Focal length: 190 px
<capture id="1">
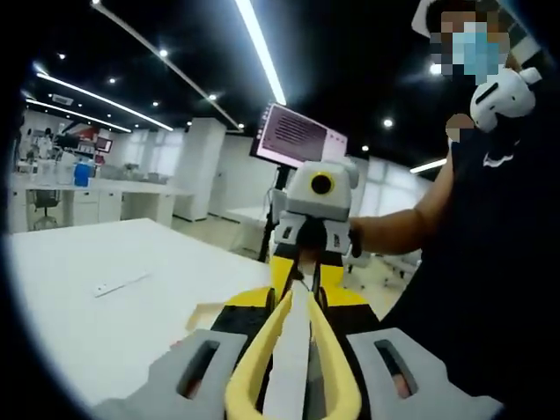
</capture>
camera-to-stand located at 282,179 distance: 1.16 m
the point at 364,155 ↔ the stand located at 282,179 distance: 4.41 m
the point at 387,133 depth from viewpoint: 3.22 m
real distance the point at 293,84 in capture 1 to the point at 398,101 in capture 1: 1.72 m
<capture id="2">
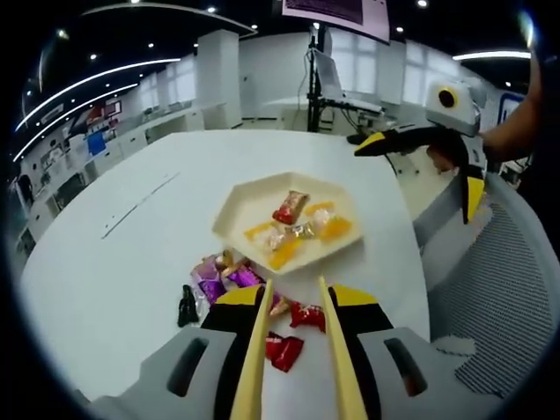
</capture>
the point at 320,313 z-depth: 0.16 m
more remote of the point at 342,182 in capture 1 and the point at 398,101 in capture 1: the point at 398,101 in capture 1
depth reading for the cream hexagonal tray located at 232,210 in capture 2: 0.30 m
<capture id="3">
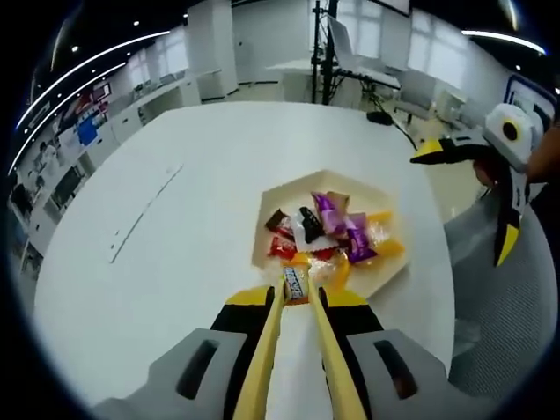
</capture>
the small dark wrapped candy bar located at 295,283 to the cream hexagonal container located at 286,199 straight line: 0.18 m
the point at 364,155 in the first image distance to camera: 4.65 m
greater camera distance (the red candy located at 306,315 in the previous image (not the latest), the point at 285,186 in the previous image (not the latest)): the point at 285,186 in the previous image (not the latest)
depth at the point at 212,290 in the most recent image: 0.22 m
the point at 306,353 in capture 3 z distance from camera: 0.16 m
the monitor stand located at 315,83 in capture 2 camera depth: 0.76 m
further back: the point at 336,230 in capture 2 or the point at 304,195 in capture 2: the point at 304,195 in capture 2
